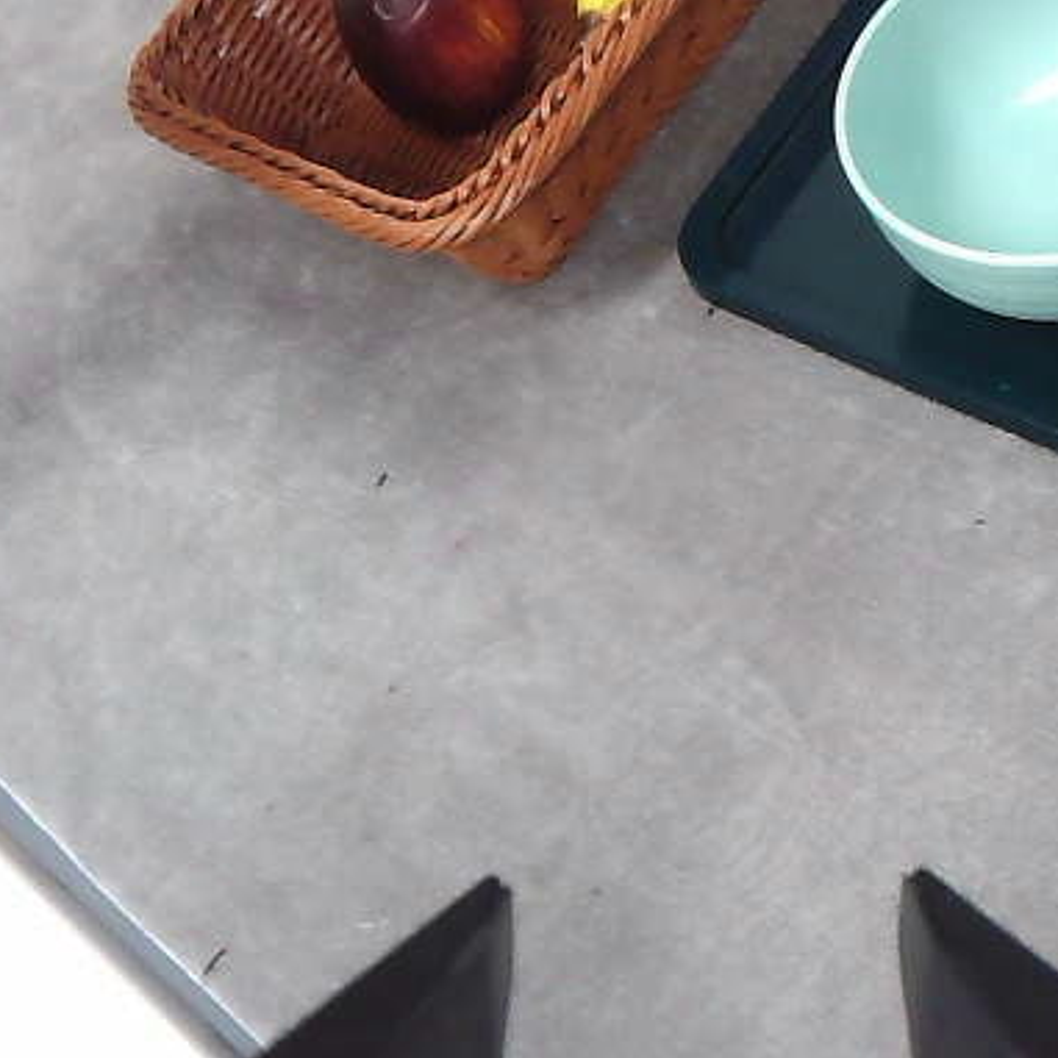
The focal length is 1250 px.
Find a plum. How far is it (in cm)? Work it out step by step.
Location: (434, 31)
Endpoints: (345, 45), (531, 45)
Apparent size = 531 − 345 = 186 px
Real size ≈ 6.4 cm
Depth = focal length × real size ÷ apparent size = 1250 × 6.4 ÷ 186 = 43.0 cm
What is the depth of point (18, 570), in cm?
45.3
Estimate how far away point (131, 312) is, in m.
0.494
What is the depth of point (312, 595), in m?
0.405
